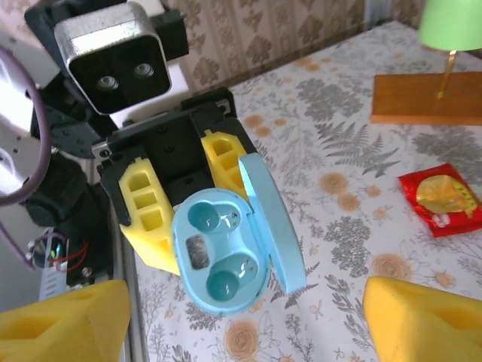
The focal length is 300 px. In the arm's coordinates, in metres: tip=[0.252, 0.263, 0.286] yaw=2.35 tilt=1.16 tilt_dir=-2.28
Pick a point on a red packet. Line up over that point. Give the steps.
Red packet: at (440, 199)
Going straight down, the gripper lands: below the image
Error right in the image ≈ 0.207 m
Error up in the image ≈ 0.189 m
Image right, in the arm's axes = (cos(yaw), sin(yaw)) = (cos(2.35), sin(2.35)) = (-0.703, 0.711)
Image up, in the arm's axes = (-sin(yaw), cos(yaw)) = (-0.711, -0.703)
Move = error right × image right + error up × image up = 0.207 × (-0.703, 0.711) + 0.189 × (-0.711, -0.703) = (-0.280, 0.014) m
New position = tip + move = (0.252, 0.263) + (-0.280, 0.014) = (-0.028, 0.277) m
Length of the move = √((-0.280)² + 0.014²) = 0.280 m
Lined up already (within 0.02 m)? 0.280 ≥ 0.02, so no
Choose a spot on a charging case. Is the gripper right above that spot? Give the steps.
Charging case: at (219, 264)
Going straight down, the gripper lands: below the image
Error right in the image ≈ -0.017 m
Error up in the image ≈ 0.024 m
Image right, in the arm's axes = (cos(yaw), sin(yaw)) = (cos(2.35), sin(2.35)) = (-0.703, 0.711)
Image up, in the arm's axes = (-sin(yaw), cos(yaw)) = (-0.711, -0.703)
Move = error right × image right + error up × image up = -0.017 × (-0.703, 0.711) + 0.024 × (-0.711, -0.703) = (-0.005, -0.029) m
New position = tip + move = (0.252, 0.263) + (-0.005, -0.029) = (0.247, 0.234) m
Length of the move = √((-0.005)² + (-0.029)²) = 0.029 m
Lined up (within 0.02 m)? 0.029 ≥ 0.02, so no
